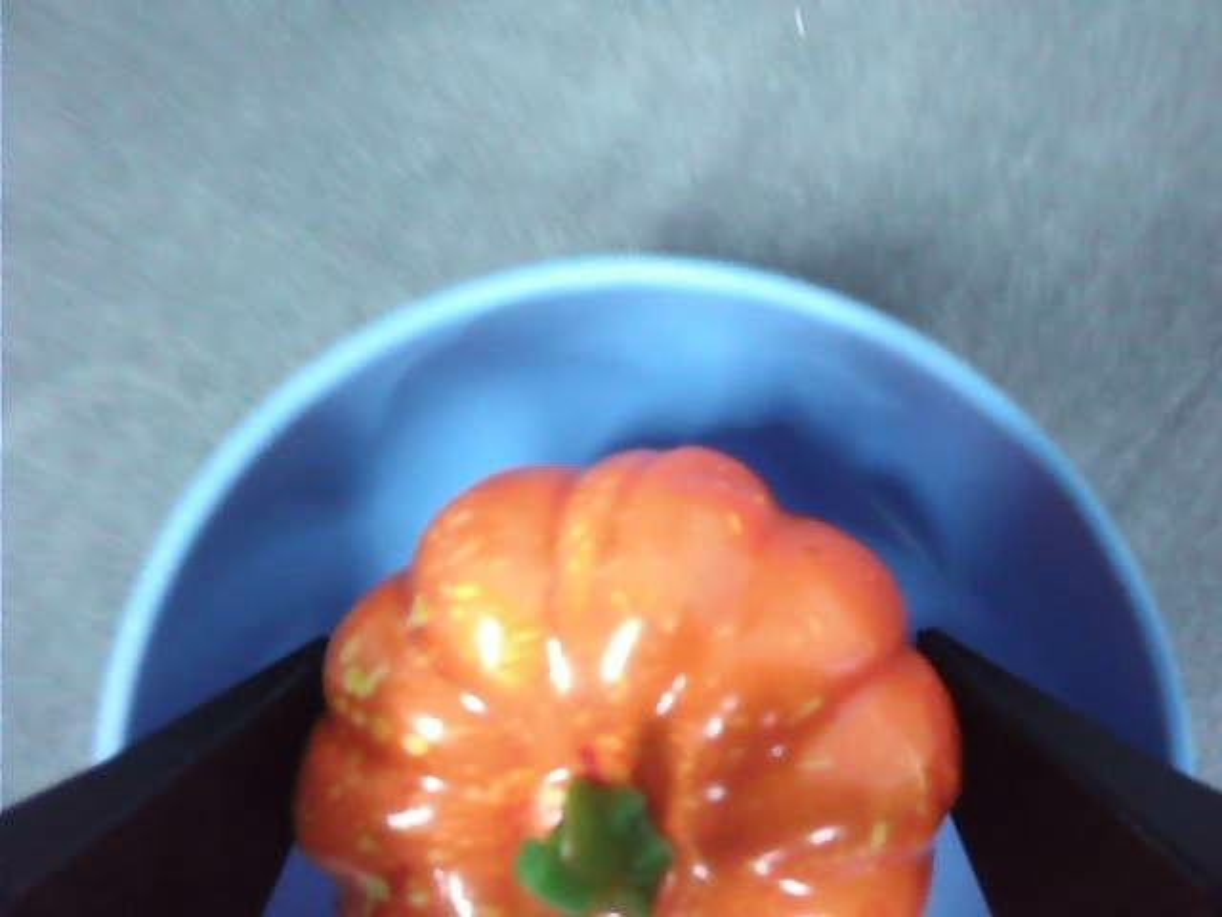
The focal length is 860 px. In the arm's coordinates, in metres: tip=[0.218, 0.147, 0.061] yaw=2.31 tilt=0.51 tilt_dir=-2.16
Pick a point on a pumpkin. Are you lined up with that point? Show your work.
Pumpkin: pixel (631, 669)
Where the gripper would land: (633, 662)
Offset right in the image ≈ 0.005 m
Offset up in the image ≈ 0.004 m
Image right, in the arm's axes = (cos(yaw), sin(yaw)) = (cos(2.31), sin(2.31)) = (-0.674, 0.739)
Image up, in the arm's axes = (-sin(yaw), cos(yaw)) = (-0.739, -0.674)
Move = offset right × image right + offset up × image up = 0.005 × (-0.674, 0.739) + 0.004 × (-0.739, -0.674) = (-0.006, 0.001) m
Goal = tip + move = (0.218, 0.147) + (-0.006, 0.001) = (0.212, 0.148) m
Distance to move = √((-0.006)² + 0.001²) = 0.006 m
Lined up (within 0.02 m)? 0.006 < 0.02, so yes
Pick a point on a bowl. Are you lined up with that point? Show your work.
Bowl: pixel (631, 365)
Where the gripper would land: (633, 662)
Offset right in the image ≈ -0.001 m
Offset up in the image ≈ 0.045 m
Image right, in the arm's axes = (cos(yaw), sin(yaw)) = (cos(2.31), sin(2.31)) = (-0.674, 0.739)
Image up, in the arm's axes = (-sin(yaw), cos(yaw)) = (-0.739, -0.674)
Move = offset right × image right + offset up × image up = -0.001 × (-0.674, 0.739) + 0.045 × (-0.739, -0.674) = (-0.033, -0.031) m
Goal = tip + move = (0.218, 0.147) + (-0.033, -0.031) = (0.185, 0.116) m
Distance to move = √((-0.033)² + (-0.031)²) = 0.045 m
Lined up (within 0.02 m)? 0.045 ≥ 0.02, so no
